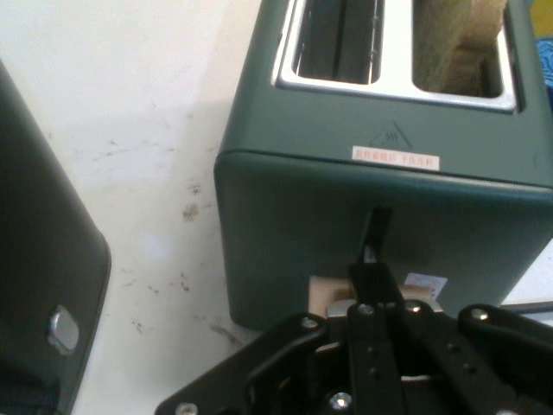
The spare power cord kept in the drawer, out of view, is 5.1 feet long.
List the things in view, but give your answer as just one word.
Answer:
Toaster
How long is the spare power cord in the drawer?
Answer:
5.1 feet
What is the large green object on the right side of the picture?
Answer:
A toaster
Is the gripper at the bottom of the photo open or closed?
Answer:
Closed or nearly closed
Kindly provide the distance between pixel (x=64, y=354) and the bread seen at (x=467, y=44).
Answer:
Approximately 9.5 inches.
